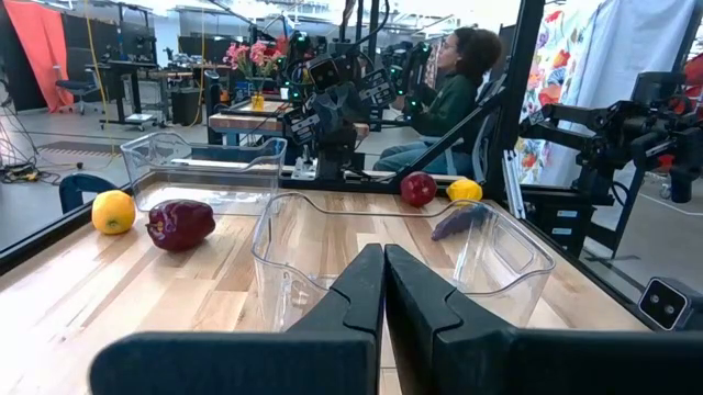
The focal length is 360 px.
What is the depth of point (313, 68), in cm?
56.8
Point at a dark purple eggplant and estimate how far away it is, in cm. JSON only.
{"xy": [467, 217], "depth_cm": 61.5}
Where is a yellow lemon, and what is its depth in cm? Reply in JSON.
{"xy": [465, 190], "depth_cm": 73.6}
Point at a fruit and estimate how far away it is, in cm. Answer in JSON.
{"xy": [113, 215], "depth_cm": 49.3}
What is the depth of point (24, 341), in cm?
31.2
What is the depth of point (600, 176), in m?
0.820
